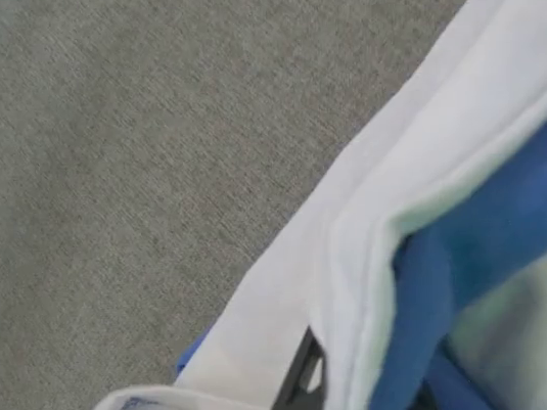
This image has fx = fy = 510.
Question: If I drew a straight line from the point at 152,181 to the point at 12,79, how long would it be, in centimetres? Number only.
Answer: 8.7

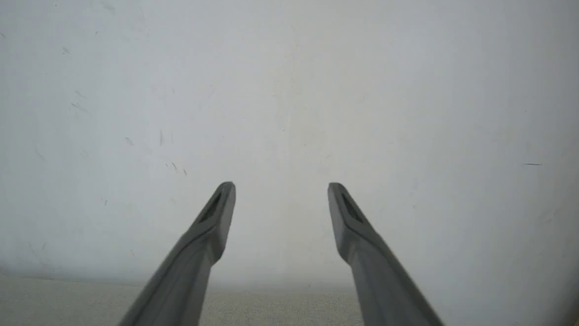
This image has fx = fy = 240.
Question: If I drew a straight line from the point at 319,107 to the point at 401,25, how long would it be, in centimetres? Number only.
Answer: 18.1

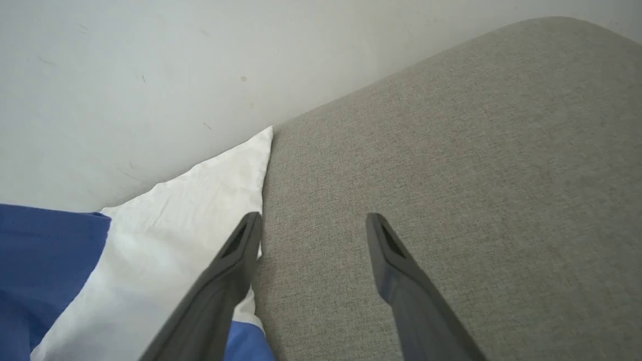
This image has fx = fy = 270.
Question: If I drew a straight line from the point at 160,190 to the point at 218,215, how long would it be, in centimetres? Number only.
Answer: 18.9

